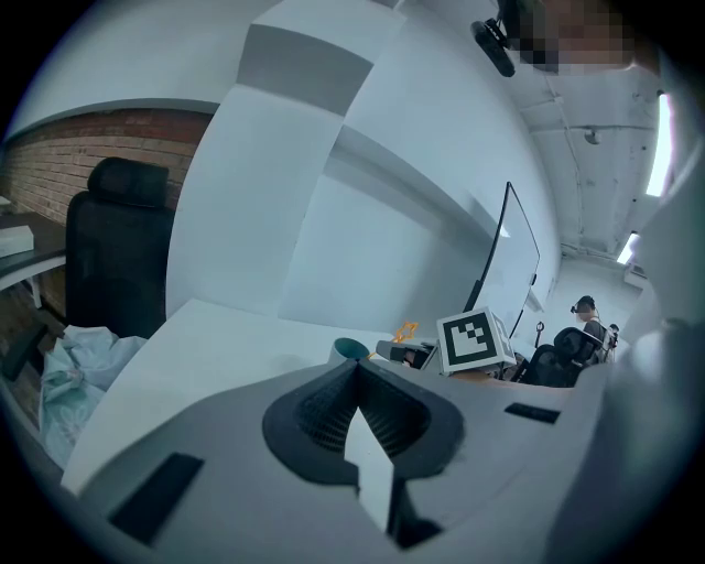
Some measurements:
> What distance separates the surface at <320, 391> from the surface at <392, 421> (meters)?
0.040m
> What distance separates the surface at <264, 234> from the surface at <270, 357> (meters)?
0.343m
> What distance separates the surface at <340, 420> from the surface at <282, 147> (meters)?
0.606m
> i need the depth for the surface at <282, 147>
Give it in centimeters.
39.2cm
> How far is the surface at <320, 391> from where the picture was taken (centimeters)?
6.5cm
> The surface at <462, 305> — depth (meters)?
1.208m
